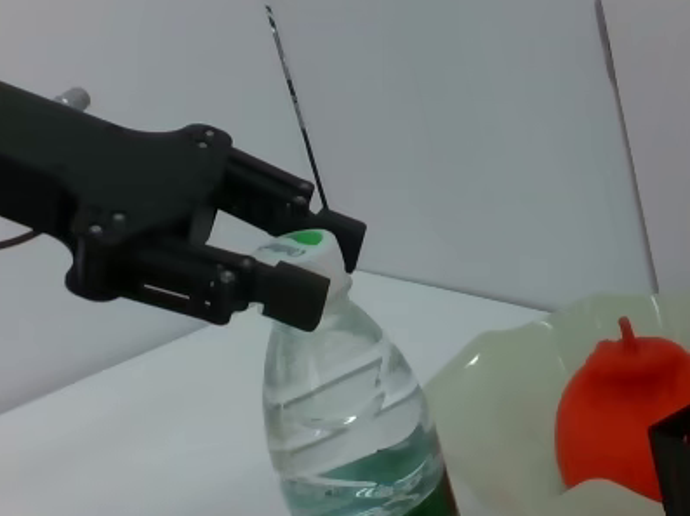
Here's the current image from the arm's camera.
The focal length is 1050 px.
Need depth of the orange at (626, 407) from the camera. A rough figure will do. About 46 centimeters from the camera.
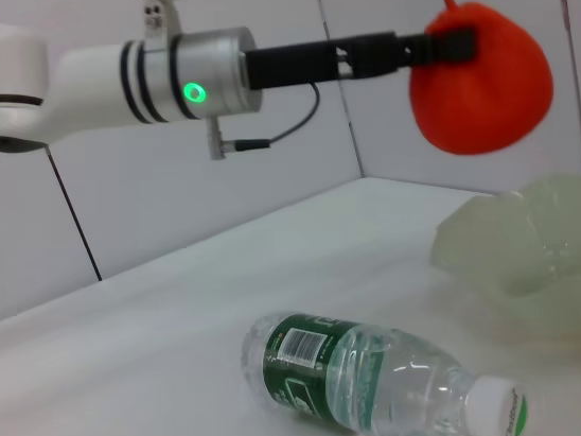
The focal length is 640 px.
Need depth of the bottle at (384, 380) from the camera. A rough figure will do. About 34 centimeters from the camera.
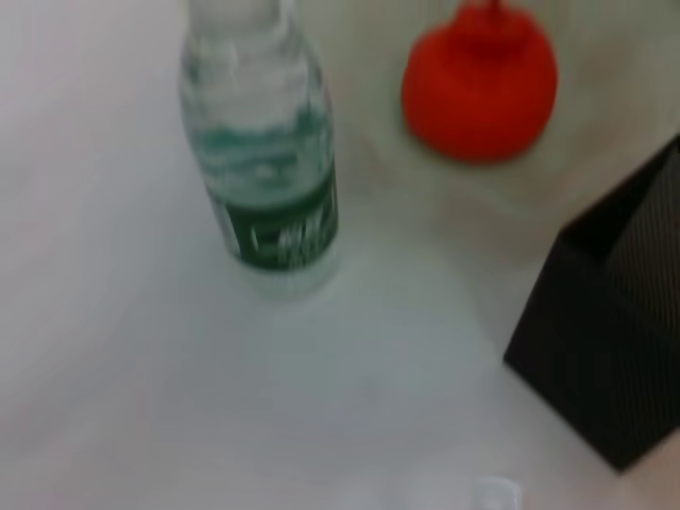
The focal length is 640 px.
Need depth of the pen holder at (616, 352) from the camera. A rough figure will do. About 23 centimeters from the camera.
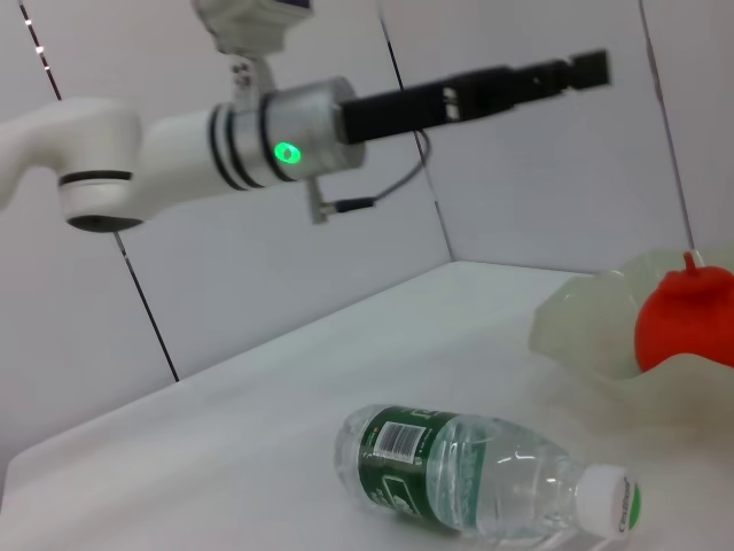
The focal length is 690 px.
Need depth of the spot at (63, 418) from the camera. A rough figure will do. About 80 centimeters from the camera.
